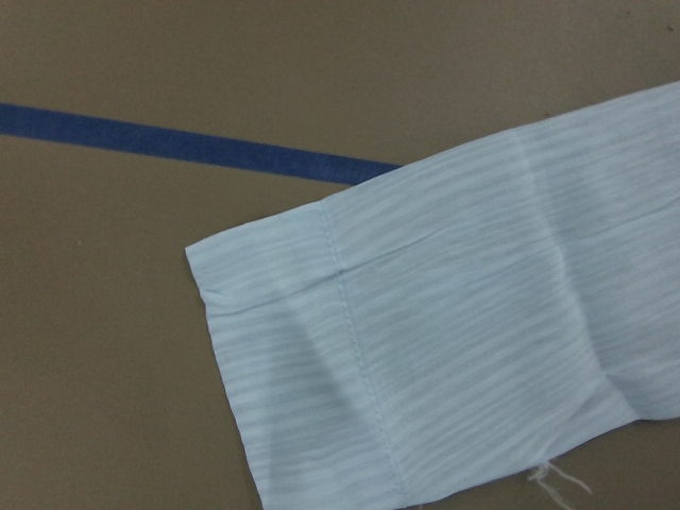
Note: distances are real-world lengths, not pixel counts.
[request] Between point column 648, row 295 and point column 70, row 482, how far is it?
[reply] 222 mm
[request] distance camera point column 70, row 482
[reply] 159 mm
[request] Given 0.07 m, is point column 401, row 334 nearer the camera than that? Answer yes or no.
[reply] no
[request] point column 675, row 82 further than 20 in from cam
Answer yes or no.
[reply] no
